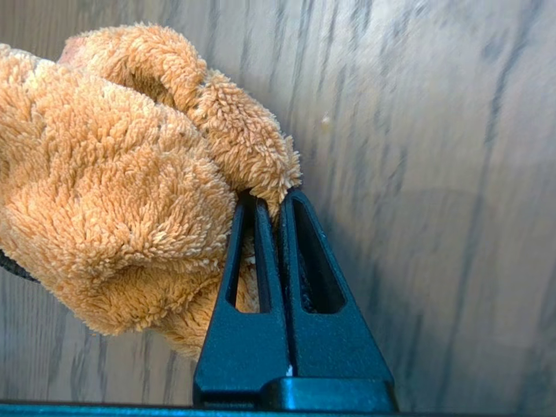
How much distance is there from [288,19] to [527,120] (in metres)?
0.077

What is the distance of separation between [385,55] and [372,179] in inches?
1.53

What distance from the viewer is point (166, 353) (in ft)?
0.622

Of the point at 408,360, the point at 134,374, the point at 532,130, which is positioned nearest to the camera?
the point at 532,130

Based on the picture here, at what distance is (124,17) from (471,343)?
0.582 ft

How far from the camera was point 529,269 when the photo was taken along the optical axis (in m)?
0.120

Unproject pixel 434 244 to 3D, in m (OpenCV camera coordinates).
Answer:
(0.051, 0.012, 0.128)

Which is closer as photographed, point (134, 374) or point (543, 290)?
point (543, 290)

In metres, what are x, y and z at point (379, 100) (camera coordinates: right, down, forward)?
(0.032, -0.034, 0.121)

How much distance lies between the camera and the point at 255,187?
118 mm

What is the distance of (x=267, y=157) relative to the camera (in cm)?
11.4

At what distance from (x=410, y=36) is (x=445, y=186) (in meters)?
0.047

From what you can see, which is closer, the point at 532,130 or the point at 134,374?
the point at 532,130

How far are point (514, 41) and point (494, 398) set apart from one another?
0.380 ft

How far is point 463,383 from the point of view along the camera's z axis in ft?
0.454

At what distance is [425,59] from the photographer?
11.4 centimetres

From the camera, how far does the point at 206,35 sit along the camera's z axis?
0.135m

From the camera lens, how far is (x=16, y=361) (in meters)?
0.245

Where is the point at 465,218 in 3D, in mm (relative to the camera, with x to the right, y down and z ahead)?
(59, 3, 122)

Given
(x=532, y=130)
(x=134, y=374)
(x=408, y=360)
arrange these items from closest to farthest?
(x=532, y=130) < (x=408, y=360) < (x=134, y=374)

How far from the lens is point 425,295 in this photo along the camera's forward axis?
0.441 feet

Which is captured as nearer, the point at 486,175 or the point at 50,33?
the point at 486,175

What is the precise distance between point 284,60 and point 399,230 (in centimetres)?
7.0
